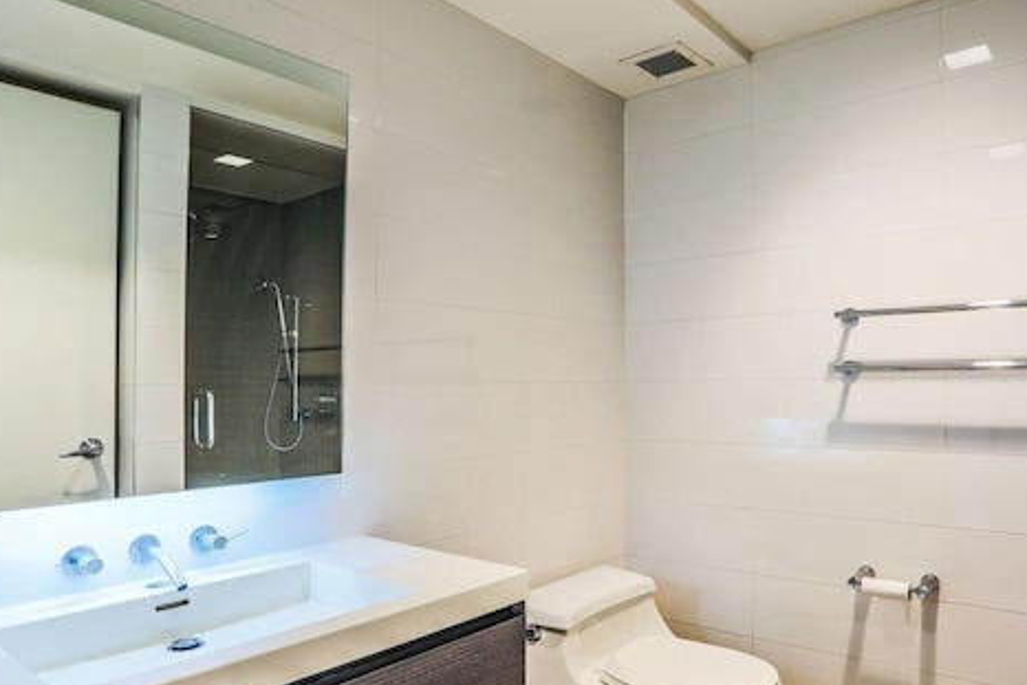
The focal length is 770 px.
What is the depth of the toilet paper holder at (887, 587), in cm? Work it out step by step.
Edge pixels: (847, 579), (940, 590)
Physical span ~ 26.1 cm
Span in pixels = sqrt((940 - 847)**2 + (590 - 579)**2) = 94 px
Distance = focal length * physical span / span in pixels = 770 * 26.1 / 94 = 213.8 cm
